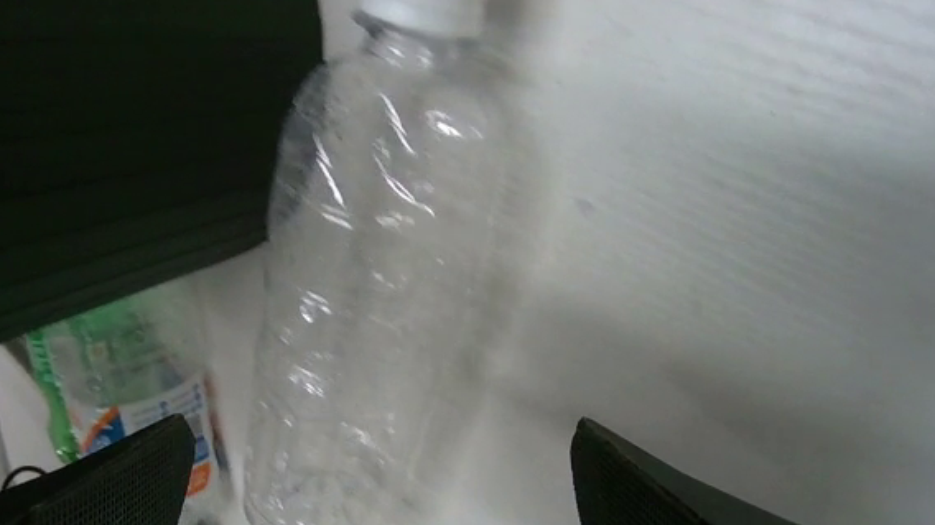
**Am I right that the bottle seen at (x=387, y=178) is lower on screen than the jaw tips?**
no

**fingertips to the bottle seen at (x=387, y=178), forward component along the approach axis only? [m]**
0.067m

